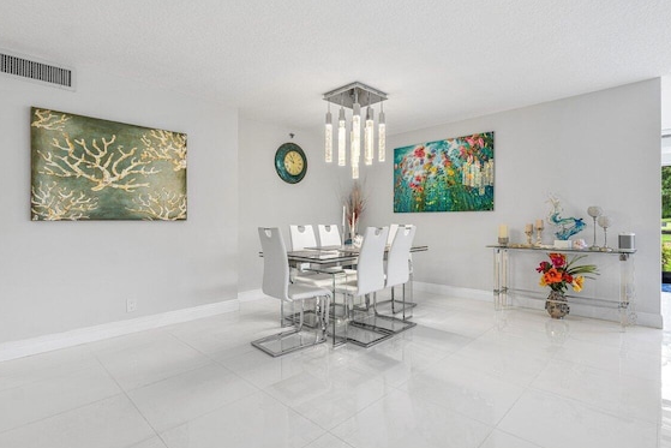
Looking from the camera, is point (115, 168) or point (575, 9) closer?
point (575, 9)

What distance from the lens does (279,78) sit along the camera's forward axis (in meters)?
3.49

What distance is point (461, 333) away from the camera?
3.27m

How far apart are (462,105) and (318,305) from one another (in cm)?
298

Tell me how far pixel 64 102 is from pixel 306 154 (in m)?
3.06

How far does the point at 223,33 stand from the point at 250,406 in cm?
259

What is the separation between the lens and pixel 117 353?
9.56 ft

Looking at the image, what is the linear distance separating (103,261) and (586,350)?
438 centimetres

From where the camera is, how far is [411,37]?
8.78 ft

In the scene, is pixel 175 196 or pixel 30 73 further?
pixel 175 196

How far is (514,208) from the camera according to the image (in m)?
4.38

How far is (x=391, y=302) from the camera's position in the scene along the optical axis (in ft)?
13.9

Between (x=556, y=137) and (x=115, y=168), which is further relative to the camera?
(x=556, y=137)

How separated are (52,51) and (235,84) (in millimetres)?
1461

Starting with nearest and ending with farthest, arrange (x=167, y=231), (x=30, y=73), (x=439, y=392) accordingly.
(x=439, y=392) → (x=30, y=73) → (x=167, y=231)

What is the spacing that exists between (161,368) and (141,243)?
1.49 m

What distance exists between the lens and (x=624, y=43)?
8.82 ft

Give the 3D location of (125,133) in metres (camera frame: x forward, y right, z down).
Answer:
(3.47, -2.02, -0.87)

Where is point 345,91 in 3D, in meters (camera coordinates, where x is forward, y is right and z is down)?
(3.71, 0.11, -1.39)

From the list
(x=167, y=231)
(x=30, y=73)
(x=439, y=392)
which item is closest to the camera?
(x=439, y=392)

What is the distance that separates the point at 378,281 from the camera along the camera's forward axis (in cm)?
320

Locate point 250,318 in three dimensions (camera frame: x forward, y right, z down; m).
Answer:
(3.87, -0.94, 1.06)

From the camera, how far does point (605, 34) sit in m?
2.56
